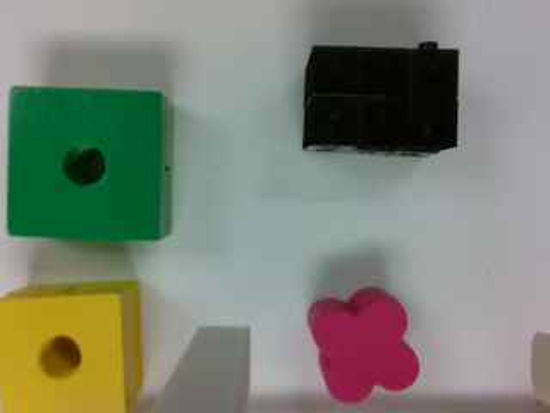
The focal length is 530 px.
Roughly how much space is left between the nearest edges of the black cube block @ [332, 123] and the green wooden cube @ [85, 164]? 5.7 cm
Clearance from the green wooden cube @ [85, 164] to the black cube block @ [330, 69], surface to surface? 5.6 cm
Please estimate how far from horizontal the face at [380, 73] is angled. 3°
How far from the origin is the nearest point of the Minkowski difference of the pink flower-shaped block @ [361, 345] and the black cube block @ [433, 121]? 6.0 cm
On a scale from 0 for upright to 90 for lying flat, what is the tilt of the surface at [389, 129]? 89°
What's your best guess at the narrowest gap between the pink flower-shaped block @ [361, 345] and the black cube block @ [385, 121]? 6.0 cm
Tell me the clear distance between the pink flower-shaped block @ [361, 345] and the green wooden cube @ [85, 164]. 7.1 cm
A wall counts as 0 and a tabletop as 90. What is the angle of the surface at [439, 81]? 87°
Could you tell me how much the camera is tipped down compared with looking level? 87°
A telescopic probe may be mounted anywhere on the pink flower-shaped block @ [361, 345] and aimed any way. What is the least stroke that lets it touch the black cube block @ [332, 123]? 6.2 cm
